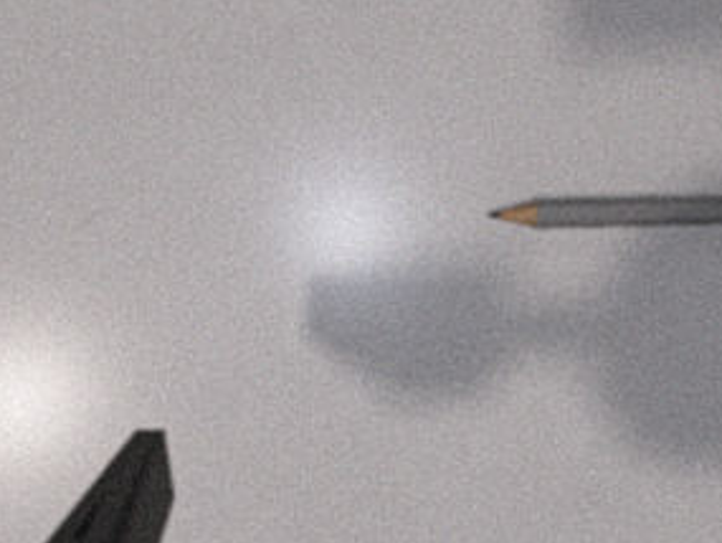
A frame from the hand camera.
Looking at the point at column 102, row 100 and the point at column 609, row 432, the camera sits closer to the point at column 102, row 100.
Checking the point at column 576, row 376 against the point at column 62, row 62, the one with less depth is the point at column 62, row 62.
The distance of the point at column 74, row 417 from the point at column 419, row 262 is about 109 mm.
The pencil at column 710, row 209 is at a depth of 191 mm.
